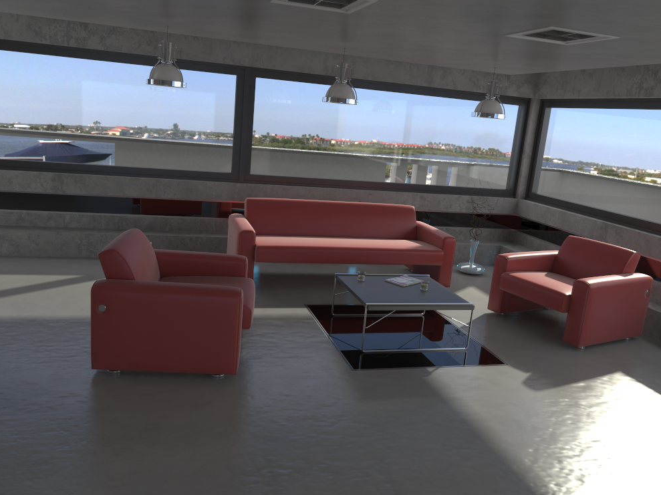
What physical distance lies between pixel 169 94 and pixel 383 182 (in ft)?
10.3

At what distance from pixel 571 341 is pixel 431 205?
11.6 ft

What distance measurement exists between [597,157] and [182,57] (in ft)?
17.8

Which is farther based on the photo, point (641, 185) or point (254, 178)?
point (254, 178)

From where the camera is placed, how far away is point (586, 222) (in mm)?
7613

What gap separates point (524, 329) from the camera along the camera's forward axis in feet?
19.8

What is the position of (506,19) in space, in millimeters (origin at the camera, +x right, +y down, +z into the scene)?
(1134, -1475, 3835)

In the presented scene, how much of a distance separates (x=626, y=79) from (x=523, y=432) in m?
4.98

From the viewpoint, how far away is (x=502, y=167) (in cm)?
903

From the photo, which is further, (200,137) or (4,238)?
(200,137)

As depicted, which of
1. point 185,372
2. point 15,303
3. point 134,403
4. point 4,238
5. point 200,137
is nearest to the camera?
point 134,403

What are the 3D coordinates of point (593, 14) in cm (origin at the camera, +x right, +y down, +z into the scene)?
(153, -135, 345)

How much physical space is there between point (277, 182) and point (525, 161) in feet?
12.4

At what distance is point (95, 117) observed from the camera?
731cm

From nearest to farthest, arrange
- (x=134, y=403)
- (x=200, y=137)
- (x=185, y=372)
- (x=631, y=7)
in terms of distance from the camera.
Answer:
(x=631, y=7)
(x=134, y=403)
(x=185, y=372)
(x=200, y=137)

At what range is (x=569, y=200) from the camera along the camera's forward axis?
8210 mm

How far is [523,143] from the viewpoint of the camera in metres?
8.94

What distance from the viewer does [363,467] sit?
3.37 metres

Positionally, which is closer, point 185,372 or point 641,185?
point 185,372

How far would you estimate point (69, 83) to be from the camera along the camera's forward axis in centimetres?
715

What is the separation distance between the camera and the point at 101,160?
7.45 metres

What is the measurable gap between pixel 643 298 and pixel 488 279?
2.28 meters

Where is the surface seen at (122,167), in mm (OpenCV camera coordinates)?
(-2625, -1013, 7484)
